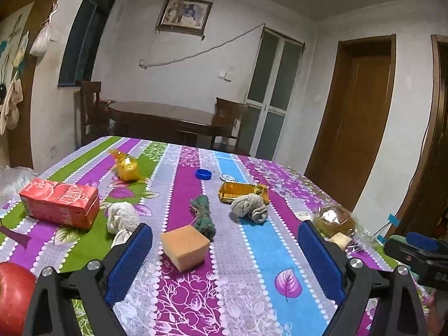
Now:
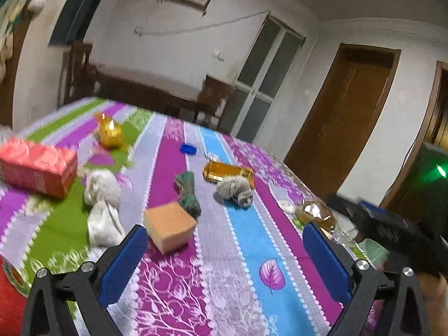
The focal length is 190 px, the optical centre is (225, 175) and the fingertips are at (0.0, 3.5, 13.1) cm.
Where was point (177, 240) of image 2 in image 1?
[192, 258]
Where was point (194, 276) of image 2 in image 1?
[209, 289]
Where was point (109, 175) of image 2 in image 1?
[127, 205]
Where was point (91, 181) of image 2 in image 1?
[112, 212]
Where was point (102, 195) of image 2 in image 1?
[123, 224]
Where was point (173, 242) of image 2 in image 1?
[189, 260]
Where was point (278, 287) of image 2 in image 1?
[294, 295]
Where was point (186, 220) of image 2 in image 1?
[200, 240]
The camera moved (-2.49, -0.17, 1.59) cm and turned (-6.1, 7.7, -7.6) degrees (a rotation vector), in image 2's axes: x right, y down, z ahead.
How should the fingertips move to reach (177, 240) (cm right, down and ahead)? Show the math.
In image 1: (192, 258)
Lens distortion: small
With the camera's turn undone = (192, 258) rotated by (6.1, -7.7, 7.6) degrees = (157, 231)
Disparity in x = 157 - 177 = -20 px
Pixels from centre = 157 - 225 = -68 px
Depth = (focal length · move right - pixels from centre · move ahead) / disparity = (190 · (-2.49) - (-68) · 1.59) / (-20) = (-473.1 - (-108.12)) / (-20) = -364.98 / (-20) = 18.2 cm
Right of the camera ≈ -4.9 cm
Down from the camera ≈ 6.7 cm
From the fingertips = (right, down, depth) - fingertips = (-4.9, 6.7, 18.2) - (0.0, 3.5, 13.1) = (-4.9, 3.2, 5.1) cm
Would the fingertips close on that exact spot? no
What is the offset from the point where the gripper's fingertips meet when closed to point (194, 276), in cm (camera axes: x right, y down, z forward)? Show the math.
In image 1: (209, 289)
Lens distortion: noticeable, but triangulation still works here
With the camera's turn undone = (209, 289) rotated by (6.1, -7.7, 7.6) degrees = (171, 261)
Disparity in x = 171 - 194 = -23 px
Pixels from centre = 171 - 225 = -54 px
Depth = (focal length · move right - pixels from centre · move ahead) / disparity = (190 · (-2.49) - (-54) · 1.59) / (-23) = (-473.1 - (-85.86)) / (-23) = -387.24 / (-23) = 16.8 cm
Right of the camera ≈ -3.1 cm
Down from the camera ≈ 10.0 cm
From the fingertips = (right, down, depth) - fingertips = (-3.1, 10.0, 16.8) - (0.0, 3.5, 13.1) = (-3.1, 6.5, 3.7) cm
Would the fingertips close on that exact spot? no
